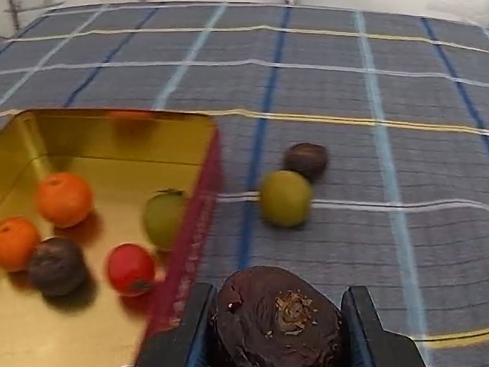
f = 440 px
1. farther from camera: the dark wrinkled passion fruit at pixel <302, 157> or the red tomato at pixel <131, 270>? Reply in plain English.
The dark wrinkled passion fruit, it's more distant.
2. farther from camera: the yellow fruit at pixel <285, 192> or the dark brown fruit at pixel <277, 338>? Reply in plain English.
The yellow fruit, it's more distant.
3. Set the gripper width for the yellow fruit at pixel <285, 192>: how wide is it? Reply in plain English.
Something like 34 mm.
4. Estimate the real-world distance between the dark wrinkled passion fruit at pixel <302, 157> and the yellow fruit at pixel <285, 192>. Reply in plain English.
Roughly 51 mm.
